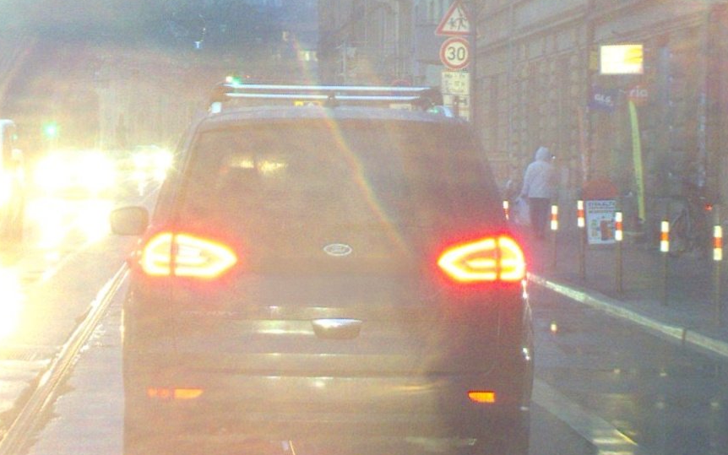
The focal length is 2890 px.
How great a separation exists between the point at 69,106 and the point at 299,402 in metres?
1.53

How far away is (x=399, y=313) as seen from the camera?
1189 centimetres

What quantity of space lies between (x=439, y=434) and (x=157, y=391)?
3.84 feet

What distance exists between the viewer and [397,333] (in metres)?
11.9

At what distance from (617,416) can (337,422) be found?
1.15 metres

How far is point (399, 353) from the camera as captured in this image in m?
11.9

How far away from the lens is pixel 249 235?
11.9 meters

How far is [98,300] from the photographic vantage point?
11.9 metres

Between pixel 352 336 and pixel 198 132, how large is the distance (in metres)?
1.08

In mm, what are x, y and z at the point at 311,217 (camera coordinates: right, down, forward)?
(-217, -42, 11891)

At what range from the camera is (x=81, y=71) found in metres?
11.9

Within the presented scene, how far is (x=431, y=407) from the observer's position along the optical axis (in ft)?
39.0

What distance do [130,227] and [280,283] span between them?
67 centimetres

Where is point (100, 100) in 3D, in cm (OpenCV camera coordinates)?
(-109, -52, 1193)

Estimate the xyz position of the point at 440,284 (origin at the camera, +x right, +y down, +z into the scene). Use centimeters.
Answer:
(31, 23, 1191)

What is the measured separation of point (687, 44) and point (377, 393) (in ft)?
113

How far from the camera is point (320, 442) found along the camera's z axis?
11882 millimetres

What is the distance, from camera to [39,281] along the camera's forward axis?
468 inches
